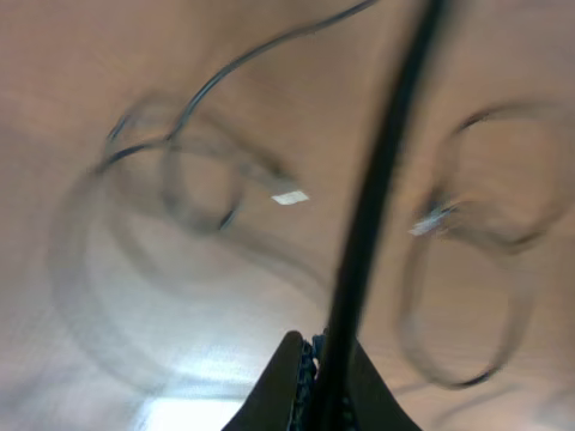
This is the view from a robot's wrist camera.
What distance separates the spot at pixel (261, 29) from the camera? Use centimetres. Approx. 35.9 cm
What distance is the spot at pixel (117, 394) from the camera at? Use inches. Approx. 13.3 in
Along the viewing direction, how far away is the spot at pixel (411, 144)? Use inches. Approx. 15.4 in
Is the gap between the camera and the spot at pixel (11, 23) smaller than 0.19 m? No
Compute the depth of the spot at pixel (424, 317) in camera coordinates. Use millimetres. Approx. 396 mm
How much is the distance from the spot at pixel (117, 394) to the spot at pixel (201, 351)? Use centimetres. Approx. 7.4 cm
